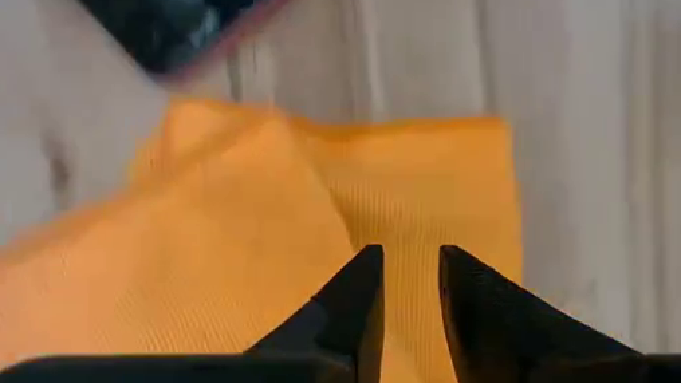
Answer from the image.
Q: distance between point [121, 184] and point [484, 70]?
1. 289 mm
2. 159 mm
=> 2
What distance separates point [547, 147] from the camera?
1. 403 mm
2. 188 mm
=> 2
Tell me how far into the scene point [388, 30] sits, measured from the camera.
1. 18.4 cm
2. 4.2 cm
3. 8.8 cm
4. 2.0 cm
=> 1
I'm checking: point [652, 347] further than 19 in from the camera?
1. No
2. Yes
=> 1
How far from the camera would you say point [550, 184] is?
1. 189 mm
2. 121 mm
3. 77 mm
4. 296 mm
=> 1
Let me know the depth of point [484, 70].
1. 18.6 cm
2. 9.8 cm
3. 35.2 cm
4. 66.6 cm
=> 1
